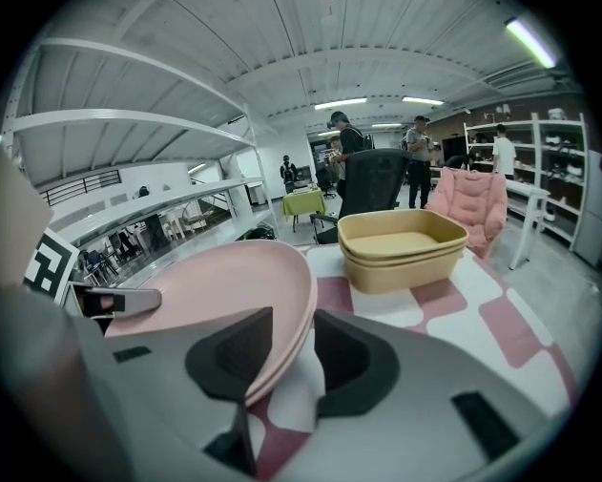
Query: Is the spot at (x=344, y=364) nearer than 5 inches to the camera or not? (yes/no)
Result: Yes.
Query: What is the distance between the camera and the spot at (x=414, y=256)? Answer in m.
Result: 0.123 metres.
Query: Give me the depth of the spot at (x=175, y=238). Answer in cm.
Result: 314.5 centimetres.
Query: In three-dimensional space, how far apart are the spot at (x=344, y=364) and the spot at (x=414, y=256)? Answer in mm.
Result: 118 millimetres.
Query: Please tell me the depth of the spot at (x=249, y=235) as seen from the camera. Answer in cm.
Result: 171.7 centimetres.
